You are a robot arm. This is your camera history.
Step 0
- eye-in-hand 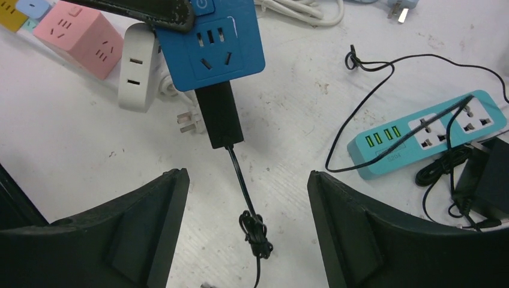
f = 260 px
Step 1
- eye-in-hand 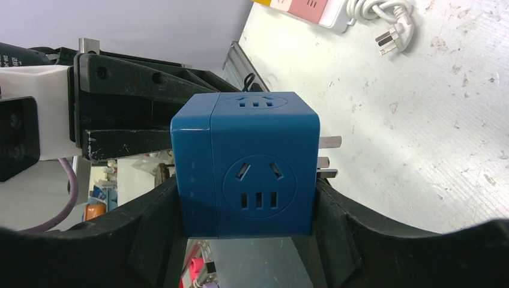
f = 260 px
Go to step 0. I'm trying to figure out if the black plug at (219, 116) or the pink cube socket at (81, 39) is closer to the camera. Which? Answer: The black plug is in front.
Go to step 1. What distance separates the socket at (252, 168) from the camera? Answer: 106 millimeters.
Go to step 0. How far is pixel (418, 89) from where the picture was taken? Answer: It's 323 millimeters away.
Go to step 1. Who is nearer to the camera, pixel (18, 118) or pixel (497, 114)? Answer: Pretty sure it's pixel (18, 118).
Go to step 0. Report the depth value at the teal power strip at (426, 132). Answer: Depth: 276 millimeters.
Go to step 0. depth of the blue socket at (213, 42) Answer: Close to 155 millimeters.
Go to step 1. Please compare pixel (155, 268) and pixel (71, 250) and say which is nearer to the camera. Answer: Pixel (71, 250) is closer to the camera.
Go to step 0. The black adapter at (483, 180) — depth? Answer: The camera is 253 millimeters from the black adapter at (483, 180).
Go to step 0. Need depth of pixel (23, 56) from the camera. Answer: Maybe 389 millimeters.
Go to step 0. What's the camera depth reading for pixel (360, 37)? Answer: I'd say 350 millimeters.
